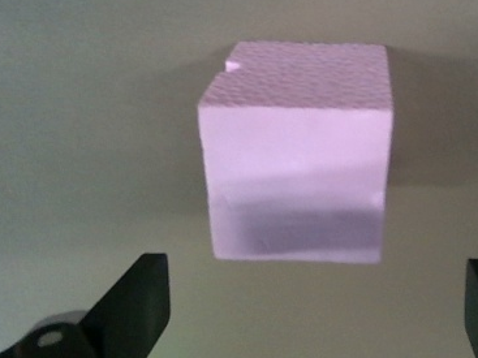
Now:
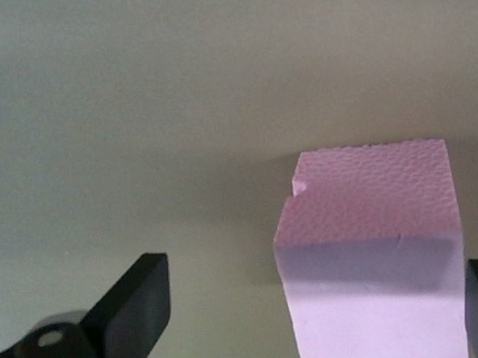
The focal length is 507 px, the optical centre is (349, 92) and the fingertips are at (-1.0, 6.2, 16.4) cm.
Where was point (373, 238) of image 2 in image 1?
[302, 112]
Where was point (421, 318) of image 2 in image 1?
[340, 200]
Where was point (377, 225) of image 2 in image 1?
[309, 102]
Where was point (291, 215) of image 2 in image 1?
[221, 85]
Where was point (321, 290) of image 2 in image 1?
[241, 162]
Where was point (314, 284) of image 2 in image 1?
[236, 153]
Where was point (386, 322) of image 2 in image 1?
[304, 201]
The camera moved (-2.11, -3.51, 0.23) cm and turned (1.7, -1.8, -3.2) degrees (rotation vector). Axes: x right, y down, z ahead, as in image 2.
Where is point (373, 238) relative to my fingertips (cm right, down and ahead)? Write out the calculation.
Match in image 1: (302, 112)
Lens distortion: small
With the camera's turn undone = (302, 112) rotated by (-1.7, 1.8, 3.2) degrees = (316, 125)
Parallax in y = 125 − 238 = -113 px
Pixels from centre = 125 − 92 = 33 px
Depth = (focal length × move down − pixels from centre × move ahead) ÷ parallax = (507 × (-3.51) − 33 × 0.23) ÷ (-113) = (-1779.57 − 7.59) ÷ (-113) = -1787.16 ÷ (-113) = 15.8 cm
Right of the camera = (x − centre x) × depth ÷ focal length = (373 − 349) × 15.8 ÷ 507 = 0.7 cm
Down from the camera = (y − centre y) × depth ÷ focal length = (238 − 92) × 15.8 ÷ 507 = 4.5 cm
Offset = (right, down, depth) − fingertips = (0.7, 4.5, 15.8) − (-1.0, 6.2, 16.4) = (1.7, -1.7, -0.6) cm
If I closed now, would that point be between the fingertips? maybe
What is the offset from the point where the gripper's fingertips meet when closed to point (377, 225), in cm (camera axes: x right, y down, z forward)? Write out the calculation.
Match in image 1: (309, 102)
Lens distortion: small
With the camera's turn undone = (309, 102) rotated by (-1.7, 1.8, 3.2) degrees = (324, 115)
Parallax in y = 115 − 225 = -110 px
Pixels from centre = 115 − 92 = 23 px
Depth = (focal length × move down − pixels from centre × move ahead) ÷ parallax = (507 × (-3.51) − 23 × 0.23) ÷ (-110) = (-1779.57 − 5.29) ÷ (-110) = -1784.86 ÷ (-110) = 16.2 cm
Right of the camera = (x − centre x) × depth ÷ focal length = (377 − 349) × 16.2 ÷ 507 = 0.9 cm
Down from the camera = (y − centre y) × depth ÷ focal length = (225 − 92) × 16.2 ÷ 507 = 4.2 cm
Offset = (right, down, depth) − fingertips = (0.9, 4.2, 16.2) − (-1.0, 6.2, 16.4) = (1.9, -2.0, -0.2) cm
If I closed now, would that point be between the fingertips? no
